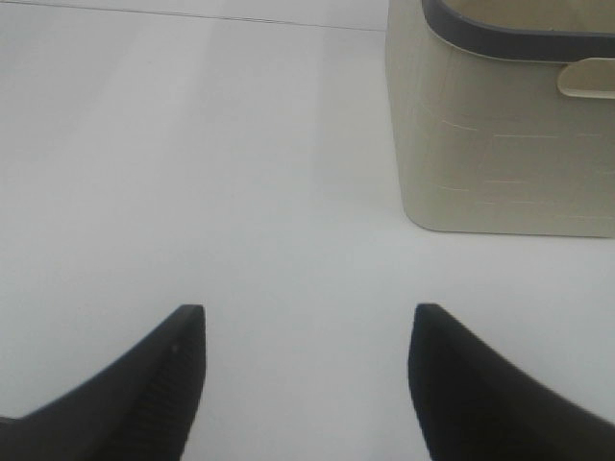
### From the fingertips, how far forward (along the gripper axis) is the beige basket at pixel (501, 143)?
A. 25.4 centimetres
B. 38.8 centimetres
A

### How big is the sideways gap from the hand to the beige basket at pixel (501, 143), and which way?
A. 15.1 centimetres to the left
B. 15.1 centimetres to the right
B

